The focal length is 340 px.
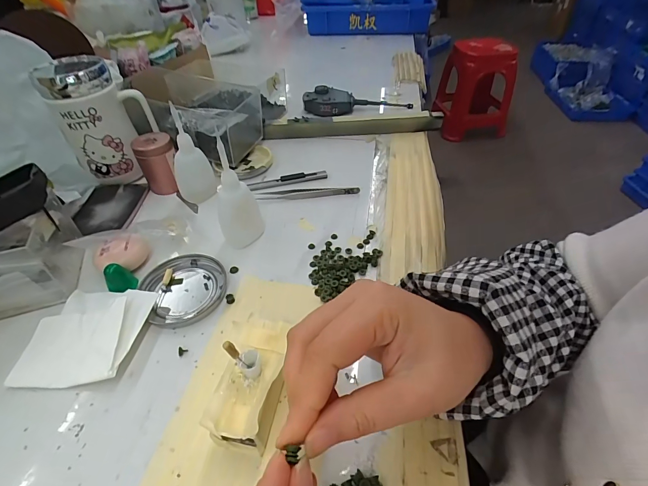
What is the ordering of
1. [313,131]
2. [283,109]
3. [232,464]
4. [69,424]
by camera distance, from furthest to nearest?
1. [283,109]
2. [313,131]
3. [69,424]
4. [232,464]

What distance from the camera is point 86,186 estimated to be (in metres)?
0.43

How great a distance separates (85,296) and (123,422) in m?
0.13

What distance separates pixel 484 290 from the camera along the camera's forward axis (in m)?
0.19

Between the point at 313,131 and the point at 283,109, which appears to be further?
the point at 283,109

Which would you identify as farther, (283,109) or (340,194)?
(283,109)

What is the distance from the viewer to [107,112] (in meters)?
0.39

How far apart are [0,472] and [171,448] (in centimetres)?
10.9

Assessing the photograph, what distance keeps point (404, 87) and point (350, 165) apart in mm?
295

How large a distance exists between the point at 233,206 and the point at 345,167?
0.648ft

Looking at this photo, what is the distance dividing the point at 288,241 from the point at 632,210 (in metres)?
2.44

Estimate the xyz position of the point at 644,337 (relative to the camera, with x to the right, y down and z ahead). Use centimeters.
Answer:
(19.8, 5.8, 20.6)

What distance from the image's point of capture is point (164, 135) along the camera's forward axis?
40.9cm

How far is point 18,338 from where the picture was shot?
29.1 cm

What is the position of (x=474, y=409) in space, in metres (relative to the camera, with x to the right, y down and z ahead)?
(0.085, 0.094, 0.190)

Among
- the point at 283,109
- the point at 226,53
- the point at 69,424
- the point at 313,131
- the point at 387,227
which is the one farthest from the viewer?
the point at 226,53

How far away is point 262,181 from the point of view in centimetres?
44.1

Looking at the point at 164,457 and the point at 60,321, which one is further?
the point at 60,321

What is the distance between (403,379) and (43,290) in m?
0.32

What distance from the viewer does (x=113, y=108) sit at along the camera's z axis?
0.40 metres

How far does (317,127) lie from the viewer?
0.52 meters

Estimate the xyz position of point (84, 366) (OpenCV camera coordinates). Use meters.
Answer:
(-0.180, 0.093, 0.256)

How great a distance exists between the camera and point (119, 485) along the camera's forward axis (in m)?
0.21
